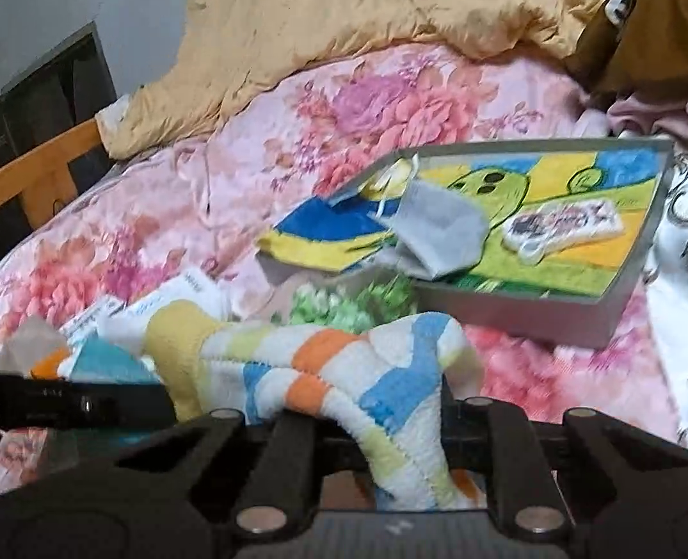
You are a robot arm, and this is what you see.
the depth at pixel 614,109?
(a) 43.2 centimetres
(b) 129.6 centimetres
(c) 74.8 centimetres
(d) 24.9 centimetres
a
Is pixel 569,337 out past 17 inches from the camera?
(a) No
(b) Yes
a
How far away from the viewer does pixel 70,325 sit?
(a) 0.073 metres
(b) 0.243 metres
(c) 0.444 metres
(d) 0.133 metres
c
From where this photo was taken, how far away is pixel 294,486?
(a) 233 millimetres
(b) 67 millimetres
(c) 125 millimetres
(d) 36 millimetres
b
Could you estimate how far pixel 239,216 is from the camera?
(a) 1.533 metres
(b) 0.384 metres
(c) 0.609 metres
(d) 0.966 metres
c
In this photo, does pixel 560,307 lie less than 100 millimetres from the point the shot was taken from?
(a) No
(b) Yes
a
